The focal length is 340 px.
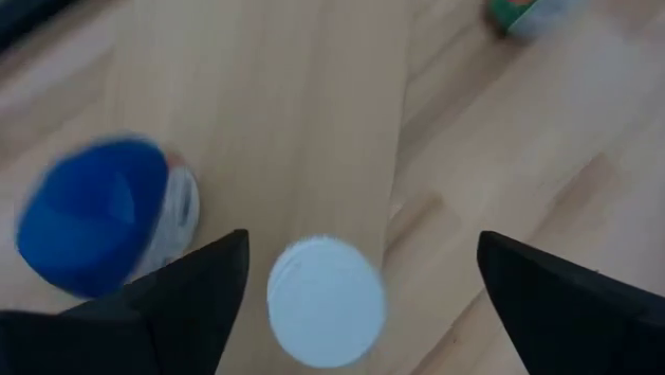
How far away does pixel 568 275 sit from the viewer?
0.074 m

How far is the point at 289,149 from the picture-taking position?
22.7cm

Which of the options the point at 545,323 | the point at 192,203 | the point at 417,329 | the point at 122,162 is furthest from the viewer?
the point at 417,329

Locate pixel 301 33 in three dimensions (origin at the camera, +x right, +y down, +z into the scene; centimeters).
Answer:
(-2.1, -10.8, 24.0)

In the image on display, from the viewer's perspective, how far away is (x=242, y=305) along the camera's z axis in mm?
210

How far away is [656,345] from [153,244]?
0.159 meters

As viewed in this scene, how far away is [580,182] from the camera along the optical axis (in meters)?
0.298

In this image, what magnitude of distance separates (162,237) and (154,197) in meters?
0.022

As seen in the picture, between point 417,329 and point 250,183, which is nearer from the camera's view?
point 250,183

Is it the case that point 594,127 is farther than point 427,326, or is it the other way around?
point 594,127

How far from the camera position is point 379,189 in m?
0.231

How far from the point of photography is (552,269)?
77 millimetres

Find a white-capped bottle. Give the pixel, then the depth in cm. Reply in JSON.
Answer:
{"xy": [326, 301], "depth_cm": 12.7}

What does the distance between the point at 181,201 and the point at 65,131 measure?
16.1cm

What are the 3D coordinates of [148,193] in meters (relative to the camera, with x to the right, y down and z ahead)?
(-0.075, 0.002, 0.139)

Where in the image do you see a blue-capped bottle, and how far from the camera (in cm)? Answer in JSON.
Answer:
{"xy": [94, 216], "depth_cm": 12.5}

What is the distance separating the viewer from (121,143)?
0.143m

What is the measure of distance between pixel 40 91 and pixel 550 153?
1.368 ft

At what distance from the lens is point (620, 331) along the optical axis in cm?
6.0
